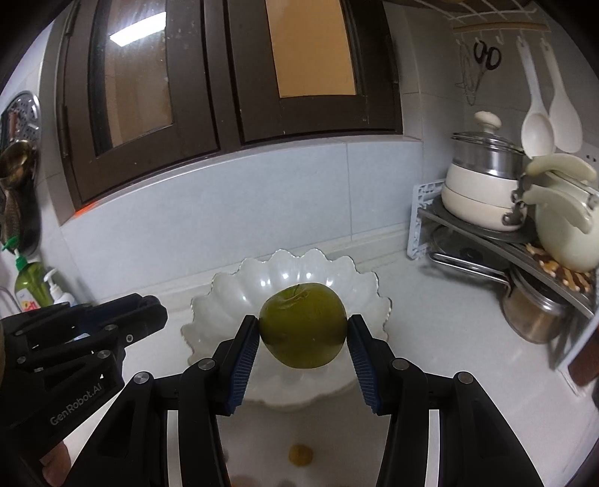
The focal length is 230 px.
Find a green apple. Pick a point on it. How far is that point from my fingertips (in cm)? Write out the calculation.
Where the fingertips would meet: pixel (304, 321), depth ~ 12.9 cm
Green apple: pixel (302, 320), depth ~ 10.0 cm
Forward = object depth - fingertip depth = 10.0 - 12.9 = -2.9 cm
Right of the fingertips ~ -0.1 cm
Down from the fingertips ~ -0.9 cm
Total distance = sqrt(forward**2 + right**2 + down**2) = sqrt((-2.9)**2 + (-0.1)**2 + (-0.9)**2) = 3.0 cm
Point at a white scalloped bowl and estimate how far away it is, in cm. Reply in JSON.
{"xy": [238, 295], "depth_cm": 38.4}
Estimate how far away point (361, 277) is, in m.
0.345
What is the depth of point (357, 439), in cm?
19.1
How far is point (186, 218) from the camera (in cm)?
35.3
